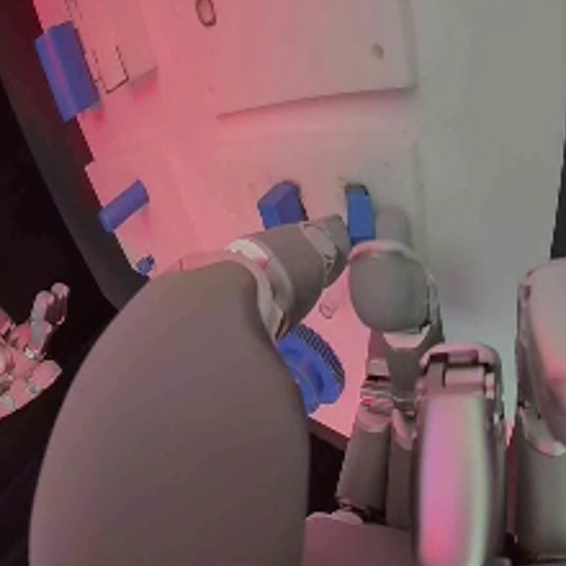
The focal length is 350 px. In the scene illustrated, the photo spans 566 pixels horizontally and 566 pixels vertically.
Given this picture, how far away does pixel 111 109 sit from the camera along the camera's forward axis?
0.254m

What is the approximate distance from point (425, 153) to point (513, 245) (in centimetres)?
4.4

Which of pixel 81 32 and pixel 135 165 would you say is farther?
pixel 135 165

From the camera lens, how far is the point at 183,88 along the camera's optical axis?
190 millimetres

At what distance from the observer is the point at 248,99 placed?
0.509 ft

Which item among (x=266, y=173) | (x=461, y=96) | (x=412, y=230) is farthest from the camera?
(x=266, y=173)

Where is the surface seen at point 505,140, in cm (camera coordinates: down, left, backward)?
(-4.0, -7.3, -10.0)

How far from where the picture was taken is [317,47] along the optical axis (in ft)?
0.398

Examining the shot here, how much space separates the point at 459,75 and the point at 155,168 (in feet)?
0.701

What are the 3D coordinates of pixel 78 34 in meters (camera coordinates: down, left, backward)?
(-0.144, 0.150, -0.212)

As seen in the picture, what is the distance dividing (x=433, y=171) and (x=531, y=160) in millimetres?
37

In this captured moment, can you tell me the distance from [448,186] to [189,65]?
0.141m

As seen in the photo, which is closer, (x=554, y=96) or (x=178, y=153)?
(x=554, y=96)

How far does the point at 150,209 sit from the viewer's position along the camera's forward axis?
0.931 feet

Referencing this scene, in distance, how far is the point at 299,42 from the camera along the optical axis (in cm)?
12.4

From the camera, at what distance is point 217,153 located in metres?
0.199

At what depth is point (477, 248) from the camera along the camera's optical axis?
129mm

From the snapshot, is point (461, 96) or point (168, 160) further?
point (168, 160)

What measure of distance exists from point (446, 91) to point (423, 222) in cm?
4.7

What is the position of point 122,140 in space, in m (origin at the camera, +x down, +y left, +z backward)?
(-0.093, 0.131, -0.266)

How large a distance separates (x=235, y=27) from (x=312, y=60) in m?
0.040

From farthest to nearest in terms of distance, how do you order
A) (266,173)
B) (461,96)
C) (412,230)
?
(266,173)
(412,230)
(461,96)

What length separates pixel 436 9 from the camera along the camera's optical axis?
93 millimetres
